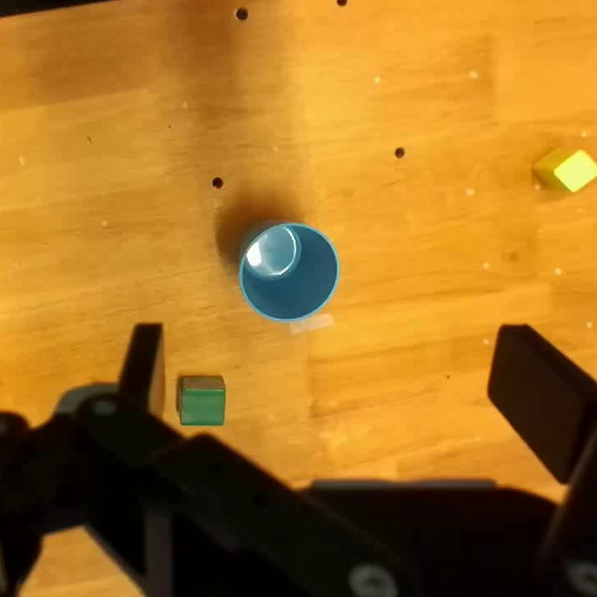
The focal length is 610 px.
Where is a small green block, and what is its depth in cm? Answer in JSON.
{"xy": [202, 406], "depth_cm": 60.2}
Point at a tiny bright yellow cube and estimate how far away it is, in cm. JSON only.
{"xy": [571, 171], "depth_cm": 55.7}
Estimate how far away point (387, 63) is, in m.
0.549
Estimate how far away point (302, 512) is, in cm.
8.1
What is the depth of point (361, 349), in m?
0.621
